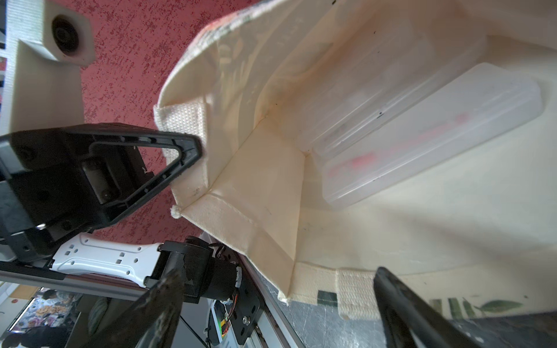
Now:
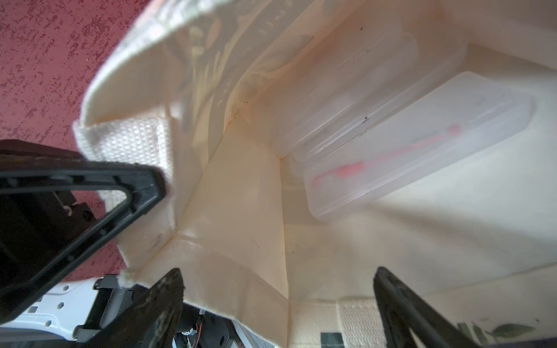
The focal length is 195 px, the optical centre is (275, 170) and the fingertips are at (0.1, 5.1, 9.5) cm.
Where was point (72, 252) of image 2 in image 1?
[147, 186]
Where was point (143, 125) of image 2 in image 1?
[190, 107]
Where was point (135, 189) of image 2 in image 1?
[183, 149]
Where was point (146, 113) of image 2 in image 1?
[191, 100]
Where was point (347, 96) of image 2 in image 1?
[363, 94]
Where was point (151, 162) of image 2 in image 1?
[193, 132]
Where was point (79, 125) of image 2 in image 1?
[156, 106]
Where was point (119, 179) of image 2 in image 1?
[175, 141]
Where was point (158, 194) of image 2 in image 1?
[197, 153]
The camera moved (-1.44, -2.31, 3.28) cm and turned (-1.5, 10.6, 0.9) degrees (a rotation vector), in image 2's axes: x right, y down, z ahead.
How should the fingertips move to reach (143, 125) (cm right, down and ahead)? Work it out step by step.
Match in image 1: (190, 107)
Lens distortion: small, but non-square pixels can throw off triangulation
Estimated depth ≈ 8.3 cm
Right of the camera = (x - centre x) · depth / focal length = (143 - 275) · 8.3 / 195 = -5.6 cm
Down from the camera = (y - centre y) · depth / focal length = (125 - 170) · 8.3 / 195 = -1.9 cm
From the fingertips = (right, down, depth) - fingertips = (-5.6, -1.9, 8.3) - (0.1, 5.1, 9.5) = (-5.7, -7.0, -1.2) cm
Between the fingers? no
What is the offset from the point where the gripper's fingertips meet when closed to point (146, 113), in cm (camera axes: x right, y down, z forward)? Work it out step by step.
Match in image 1: (191, 100)
Lens distortion: small, but non-square pixels can throw off triangulation
Estimated depth ≈ 8.6 cm
Right of the camera ≈ -5.7 cm
Down from the camera ≈ -2.3 cm
From the fingertips = (right, down, depth) - fingertips = (-5.7, -2.3, 8.6) - (0.1, 5.1, 9.5) = (-5.8, -7.4, -0.9) cm
Between the fingers? no
